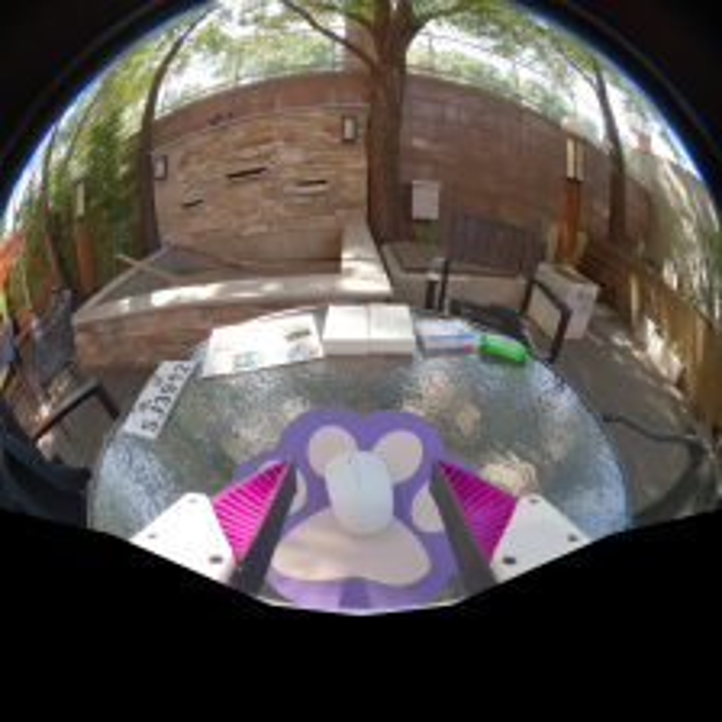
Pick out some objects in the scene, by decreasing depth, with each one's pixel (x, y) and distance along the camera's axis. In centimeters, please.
- gray electrical box: [427, 195]; 264.5 cm
- wall lantern: [349, 124]; 202.6 cm
- white planter box: [578, 294]; 166.9 cm
- brown patio chair: [478, 240]; 121.5 cm
- white paper booklet: [288, 340]; 49.9 cm
- white paper booklet: [433, 333]; 48.6 cm
- white paper booklet: [391, 327]; 48.4 cm
- white paper booklet: [346, 330]; 47.2 cm
- green plastic pack: [501, 346]; 46.0 cm
- white paper booklet: [156, 401]; 35.8 cm
- white computer mouse: [359, 485]; 22.4 cm
- purple paw mouse pad: [314, 565]; 20.6 cm

